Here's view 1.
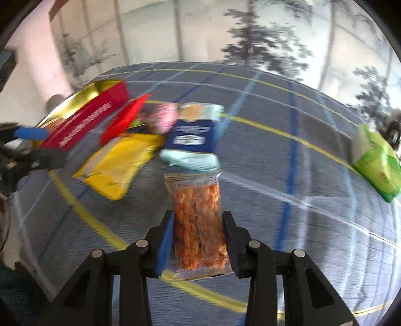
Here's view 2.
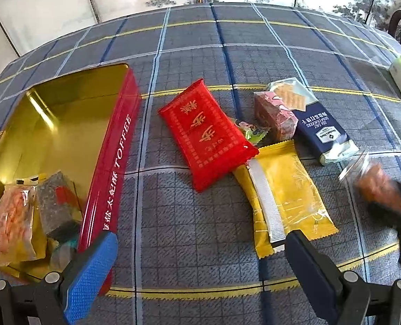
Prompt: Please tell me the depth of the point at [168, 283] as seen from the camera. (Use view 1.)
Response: 9.8 cm

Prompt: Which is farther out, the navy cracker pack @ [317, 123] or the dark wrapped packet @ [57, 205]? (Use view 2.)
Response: the navy cracker pack

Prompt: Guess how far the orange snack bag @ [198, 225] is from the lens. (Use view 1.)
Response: 10.7 cm

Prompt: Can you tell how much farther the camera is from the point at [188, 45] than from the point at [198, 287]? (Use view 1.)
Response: 68.5 cm

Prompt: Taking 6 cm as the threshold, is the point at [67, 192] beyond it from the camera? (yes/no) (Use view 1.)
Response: yes

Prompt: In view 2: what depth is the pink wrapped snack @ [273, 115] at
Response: 18.7 cm

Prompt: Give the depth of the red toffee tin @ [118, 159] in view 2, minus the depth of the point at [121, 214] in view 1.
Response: 5.0 cm

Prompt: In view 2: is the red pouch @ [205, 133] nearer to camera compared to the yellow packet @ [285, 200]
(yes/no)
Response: no

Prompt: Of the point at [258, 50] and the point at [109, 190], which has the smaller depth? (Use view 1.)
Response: the point at [109, 190]

